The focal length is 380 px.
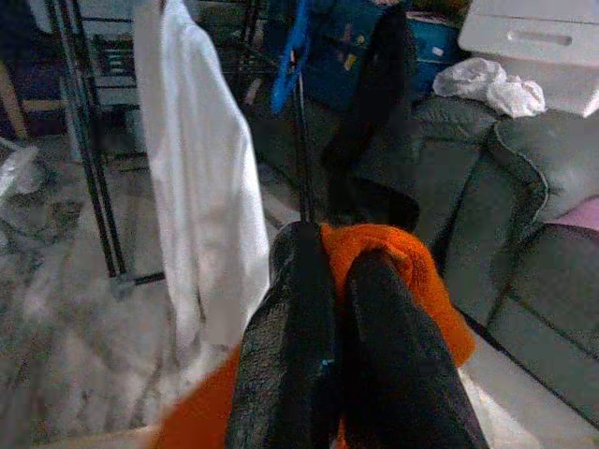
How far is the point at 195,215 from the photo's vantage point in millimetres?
486

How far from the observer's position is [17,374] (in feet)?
2.535

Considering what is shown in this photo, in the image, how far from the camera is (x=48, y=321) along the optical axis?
2.882 feet

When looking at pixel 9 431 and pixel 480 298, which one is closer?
pixel 9 431

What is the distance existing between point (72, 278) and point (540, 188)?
1128 millimetres

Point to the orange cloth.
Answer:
(409, 282)

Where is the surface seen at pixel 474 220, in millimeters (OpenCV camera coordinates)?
(408, -7, 908)

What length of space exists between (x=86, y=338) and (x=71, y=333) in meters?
0.038

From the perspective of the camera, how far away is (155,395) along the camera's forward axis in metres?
0.784

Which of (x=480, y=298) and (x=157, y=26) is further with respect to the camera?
(x=480, y=298)

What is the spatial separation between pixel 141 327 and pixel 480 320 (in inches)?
33.02

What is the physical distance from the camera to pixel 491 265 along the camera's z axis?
35.13 inches

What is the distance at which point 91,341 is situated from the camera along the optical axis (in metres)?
0.855

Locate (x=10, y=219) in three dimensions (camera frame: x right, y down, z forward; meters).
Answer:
(-0.878, -0.012, 1.125)

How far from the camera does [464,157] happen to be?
0.887 metres

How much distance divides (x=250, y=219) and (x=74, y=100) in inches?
23.21

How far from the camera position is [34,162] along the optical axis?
111.5 centimetres

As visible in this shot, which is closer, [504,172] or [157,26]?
[157,26]
